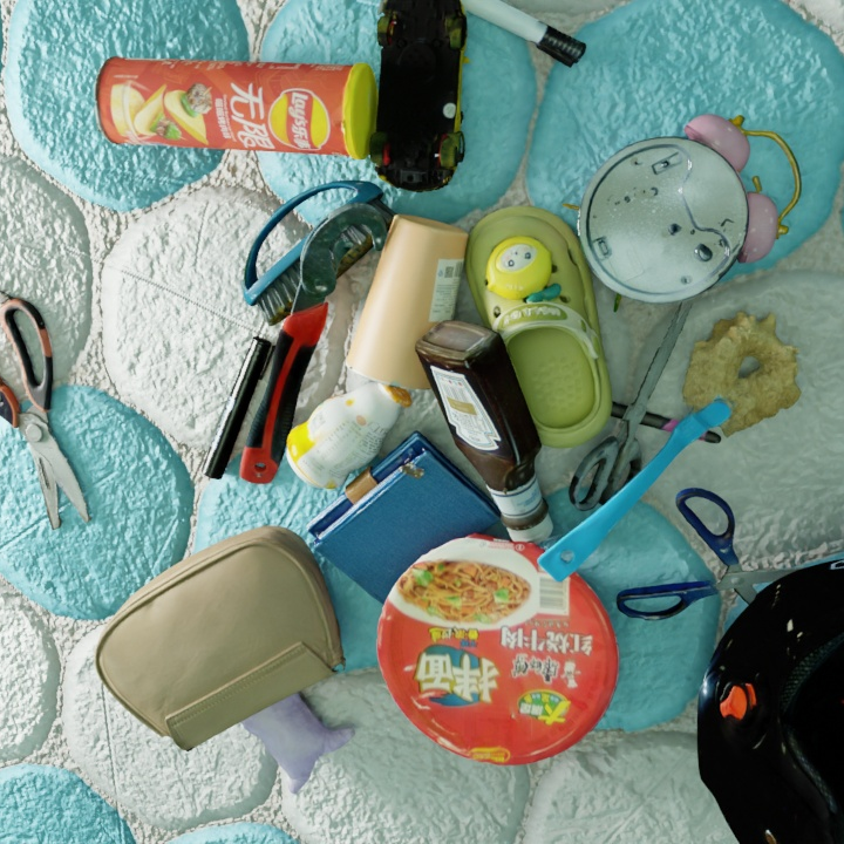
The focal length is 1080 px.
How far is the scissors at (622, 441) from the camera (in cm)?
80.8
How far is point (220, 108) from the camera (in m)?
0.808
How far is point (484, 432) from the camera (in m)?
0.800
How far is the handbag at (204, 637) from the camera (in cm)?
92.7
